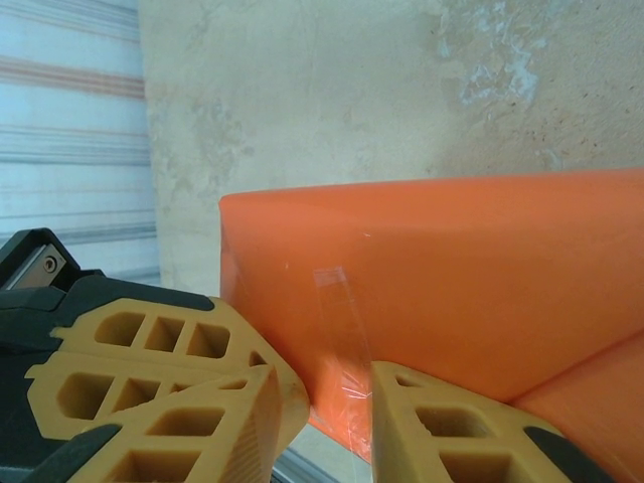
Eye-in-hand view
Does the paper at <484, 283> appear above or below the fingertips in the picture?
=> above
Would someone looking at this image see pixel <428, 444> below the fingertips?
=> yes
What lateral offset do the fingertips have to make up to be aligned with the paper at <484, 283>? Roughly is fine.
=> right 0.03 meters
